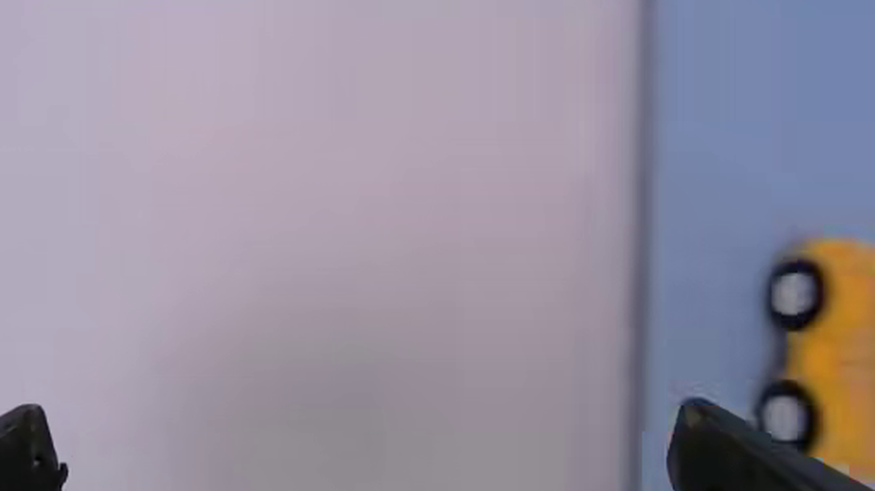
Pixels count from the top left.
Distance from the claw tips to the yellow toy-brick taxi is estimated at 0.220 m.
